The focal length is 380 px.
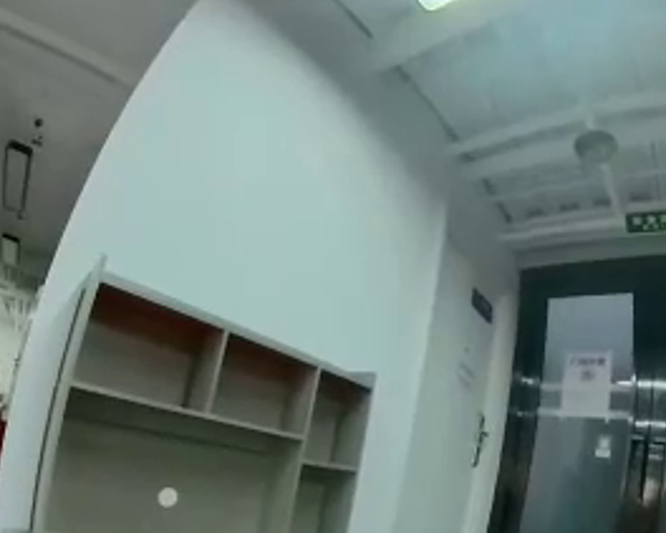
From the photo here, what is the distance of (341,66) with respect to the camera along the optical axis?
1665 millimetres

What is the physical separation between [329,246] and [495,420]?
1.747 m

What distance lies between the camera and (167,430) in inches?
32.48

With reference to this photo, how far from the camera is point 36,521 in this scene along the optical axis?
1.681ft

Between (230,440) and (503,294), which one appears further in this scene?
(503,294)

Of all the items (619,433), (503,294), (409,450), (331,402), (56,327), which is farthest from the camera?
(503,294)

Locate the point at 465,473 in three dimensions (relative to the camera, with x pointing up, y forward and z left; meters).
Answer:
(-1.142, 1.888, -0.790)

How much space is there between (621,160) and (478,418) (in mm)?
1762

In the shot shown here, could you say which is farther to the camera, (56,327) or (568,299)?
(568,299)

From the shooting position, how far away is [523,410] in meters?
2.367

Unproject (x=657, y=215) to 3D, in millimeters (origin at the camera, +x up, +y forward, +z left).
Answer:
(394, 1740, -1657)

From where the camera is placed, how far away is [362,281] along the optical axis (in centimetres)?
146.4

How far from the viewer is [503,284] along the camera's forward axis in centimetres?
259.6

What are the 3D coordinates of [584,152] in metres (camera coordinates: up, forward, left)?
(0.581, 1.636, -1.103)

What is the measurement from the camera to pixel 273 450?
100.5 cm

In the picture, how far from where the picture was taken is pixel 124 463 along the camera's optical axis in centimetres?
73.2

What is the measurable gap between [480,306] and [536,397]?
81.9cm

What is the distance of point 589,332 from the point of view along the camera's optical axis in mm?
2369

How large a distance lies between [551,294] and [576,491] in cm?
142.9

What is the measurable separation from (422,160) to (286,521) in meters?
1.748

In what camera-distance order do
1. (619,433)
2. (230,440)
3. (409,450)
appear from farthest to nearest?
(619,433), (409,450), (230,440)

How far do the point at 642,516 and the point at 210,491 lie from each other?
244.5 centimetres

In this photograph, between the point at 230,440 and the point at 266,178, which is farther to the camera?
the point at 266,178
